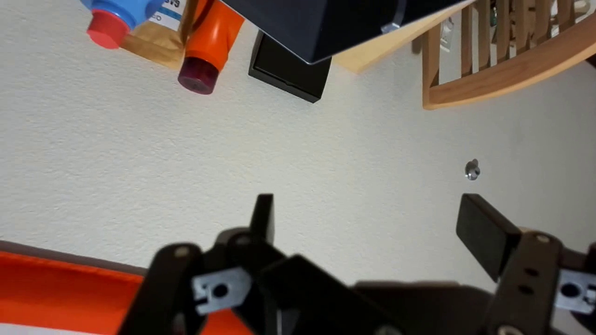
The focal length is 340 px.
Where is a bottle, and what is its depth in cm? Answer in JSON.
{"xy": [218, 21], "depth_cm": 64.2}
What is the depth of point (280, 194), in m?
0.890
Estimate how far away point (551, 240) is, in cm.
11.4
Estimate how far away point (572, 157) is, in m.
1.473
